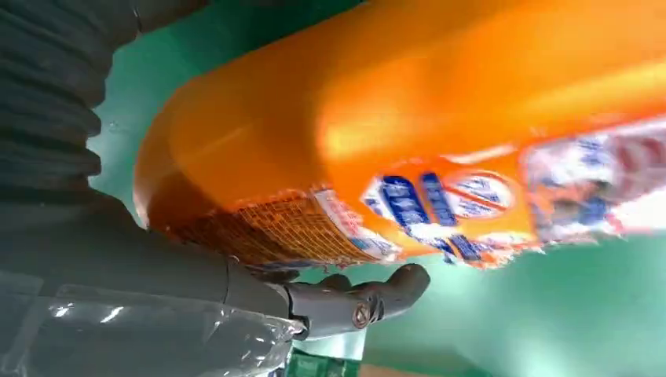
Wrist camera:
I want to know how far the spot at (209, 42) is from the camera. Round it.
Its depth is about 13 centimetres.
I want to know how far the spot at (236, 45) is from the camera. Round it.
Its depth is about 13 centimetres.
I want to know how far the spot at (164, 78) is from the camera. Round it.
Its depth is about 15 centimetres.
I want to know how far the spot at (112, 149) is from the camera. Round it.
Its depth is about 22 centimetres.
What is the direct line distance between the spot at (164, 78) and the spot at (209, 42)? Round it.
Estimated: 4 centimetres.
